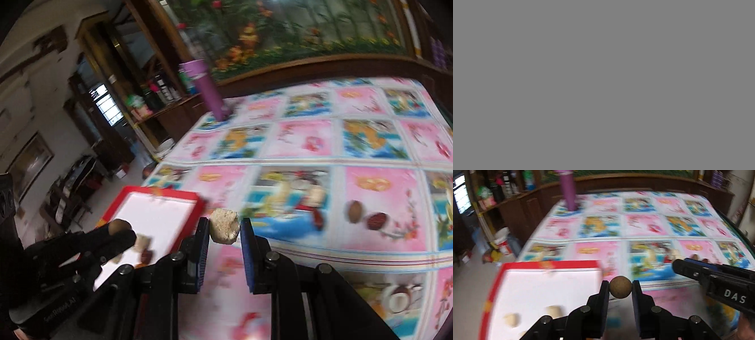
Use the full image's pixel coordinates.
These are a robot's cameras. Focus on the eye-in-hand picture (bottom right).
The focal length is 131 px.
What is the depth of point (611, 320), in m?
0.199
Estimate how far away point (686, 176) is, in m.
1.163
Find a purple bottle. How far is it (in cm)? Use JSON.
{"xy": [566, 184], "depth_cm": 42.5}
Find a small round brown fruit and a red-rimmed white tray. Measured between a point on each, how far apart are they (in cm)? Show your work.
Small round brown fruit: pixel (620, 290), depth ≈ 10.7 cm
Red-rimmed white tray: pixel (540, 294), depth ≈ 22.1 cm
Gap across the image ≈ 17.1 cm
Depth gap = 22.1 - 10.7 = 11.4 cm
Distance = √(gap across the image² + depth gap²) = √(17.1² + 11.4²) = 20.6 cm
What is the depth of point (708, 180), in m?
1.172
